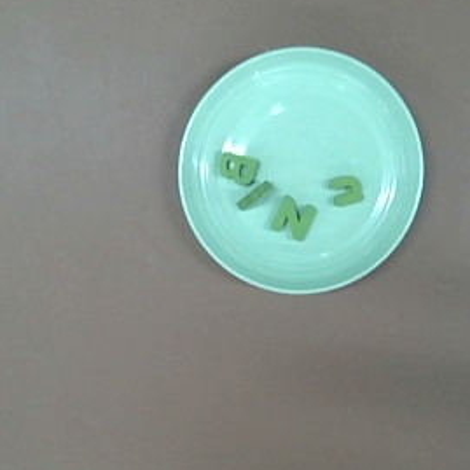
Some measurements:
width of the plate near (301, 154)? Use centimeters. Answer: 20.0 cm.
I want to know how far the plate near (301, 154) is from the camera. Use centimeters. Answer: 57.0 cm.
